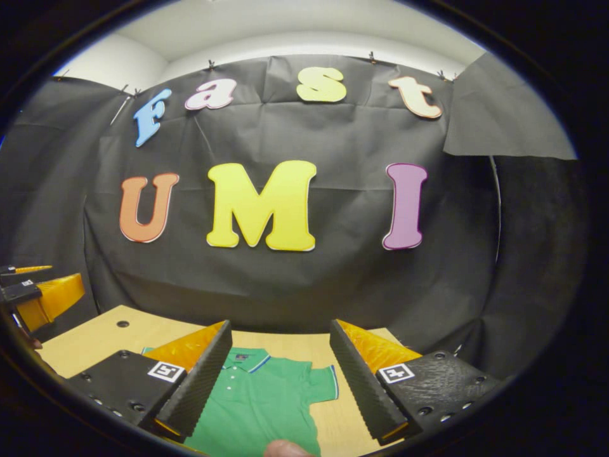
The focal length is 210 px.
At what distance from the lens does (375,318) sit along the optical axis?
2.165 ft

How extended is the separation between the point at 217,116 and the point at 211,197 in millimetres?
380

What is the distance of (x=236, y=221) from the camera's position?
61.7cm

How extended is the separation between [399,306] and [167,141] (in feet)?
3.88

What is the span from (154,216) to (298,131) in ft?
2.07

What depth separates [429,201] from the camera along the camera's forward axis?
62.6 cm

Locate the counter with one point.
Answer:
(122,324)

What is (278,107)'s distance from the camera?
646 mm

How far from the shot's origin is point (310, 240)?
62.3cm

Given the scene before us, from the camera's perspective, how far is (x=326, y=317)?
64.5cm

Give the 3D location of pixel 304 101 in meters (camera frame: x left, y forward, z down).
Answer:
(-0.014, 0.654, -0.569)

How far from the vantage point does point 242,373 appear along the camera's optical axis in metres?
0.38

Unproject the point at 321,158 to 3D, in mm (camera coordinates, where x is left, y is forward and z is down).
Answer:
(-62, 637, -265)

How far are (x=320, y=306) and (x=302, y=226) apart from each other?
0.31m

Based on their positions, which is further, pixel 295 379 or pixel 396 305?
pixel 396 305

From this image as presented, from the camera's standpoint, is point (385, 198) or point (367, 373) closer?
point (367, 373)

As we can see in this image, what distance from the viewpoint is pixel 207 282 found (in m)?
0.59
